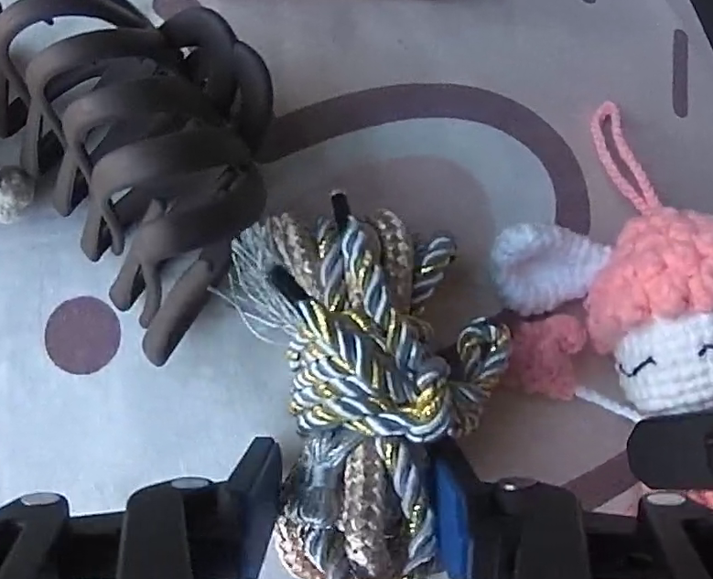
(1) Let me know the depth of pixel (354, 470).
Solution: Estimated at 13.5 centimetres.
(2) Of the hair clip at (137, 142) and pixel (405, 209), which lies nearer to the camera?
Solution: I'd say the hair clip at (137, 142).
(3) dist the hair clip at (137, 142) to pixel (405, 209)?
Solution: Approximately 8.7 centimetres.
(4) What distance separates pixel (457, 37) from pixel (312, 246)?
Solution: About 9.7 centimetres.
(5) Judging from the image, how far is pixel (2, 69) from pixel (354, 470)?
Solution: Roughly 11.9 centimetres in a straight line.
(6) How far is pixel (312, 246) from me, looking through this camera?
Solution: Roughly 15.0 centimetres.
(7) pixel (2, 69) vs pixel (216, 570), which is further away
Solution: I think pixel (2, 69).
(8) What's the depth to pixel (62, 426)?
Solution: Estimated at 16.5 centimetres.
